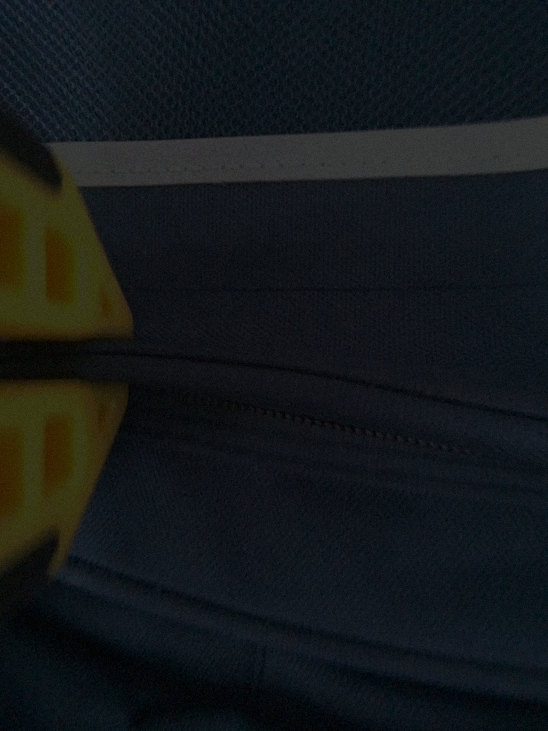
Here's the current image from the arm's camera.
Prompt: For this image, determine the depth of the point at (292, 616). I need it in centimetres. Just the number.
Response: 10.0

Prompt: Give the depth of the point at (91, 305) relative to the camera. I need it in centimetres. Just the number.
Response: 7.5

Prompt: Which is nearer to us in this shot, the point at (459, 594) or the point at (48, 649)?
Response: point at (459, 594)

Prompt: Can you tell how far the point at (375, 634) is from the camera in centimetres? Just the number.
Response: 9.8

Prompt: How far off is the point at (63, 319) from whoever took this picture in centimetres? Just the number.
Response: 6.9

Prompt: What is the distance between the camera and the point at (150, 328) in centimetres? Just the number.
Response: 10.2

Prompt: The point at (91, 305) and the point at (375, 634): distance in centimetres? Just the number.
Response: 9.1

